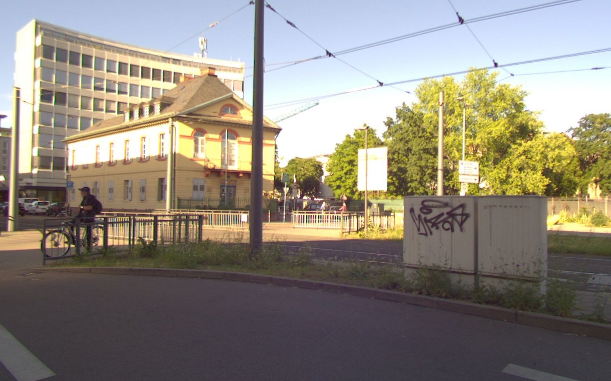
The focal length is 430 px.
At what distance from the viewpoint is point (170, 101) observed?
1706 inches

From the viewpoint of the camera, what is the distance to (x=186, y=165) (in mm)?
38750

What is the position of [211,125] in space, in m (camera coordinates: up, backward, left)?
(5.81, -39.87, 8.57)

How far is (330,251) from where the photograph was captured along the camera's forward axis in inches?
424

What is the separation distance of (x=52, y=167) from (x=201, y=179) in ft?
128

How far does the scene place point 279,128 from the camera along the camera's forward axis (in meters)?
42.8

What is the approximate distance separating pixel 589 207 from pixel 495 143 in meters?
19.2

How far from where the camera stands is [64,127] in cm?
6719

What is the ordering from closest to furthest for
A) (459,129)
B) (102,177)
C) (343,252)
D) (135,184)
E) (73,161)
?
(343,252)
(135,184)
(102,177)
(73,161)
(459,129)

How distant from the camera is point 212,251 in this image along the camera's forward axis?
399 inches

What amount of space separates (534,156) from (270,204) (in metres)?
48.2

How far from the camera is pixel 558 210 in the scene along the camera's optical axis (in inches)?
1744

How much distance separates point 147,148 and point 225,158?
7641 millimetres

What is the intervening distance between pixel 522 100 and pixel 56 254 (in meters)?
63.1

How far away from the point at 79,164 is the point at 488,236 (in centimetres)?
5614

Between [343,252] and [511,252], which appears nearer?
[511,252]

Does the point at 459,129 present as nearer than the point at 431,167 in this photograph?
Yes

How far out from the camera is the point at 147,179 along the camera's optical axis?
137 ft

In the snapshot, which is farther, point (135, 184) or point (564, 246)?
point (135, 184)

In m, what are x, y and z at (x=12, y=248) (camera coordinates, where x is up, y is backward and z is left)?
(-1.39, -10.99, 7.22)

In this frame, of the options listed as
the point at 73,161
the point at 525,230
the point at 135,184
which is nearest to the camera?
the point at 525,230

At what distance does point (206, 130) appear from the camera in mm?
39644

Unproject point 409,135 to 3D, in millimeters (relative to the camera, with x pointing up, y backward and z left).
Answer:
(8659, -68115, -16865)
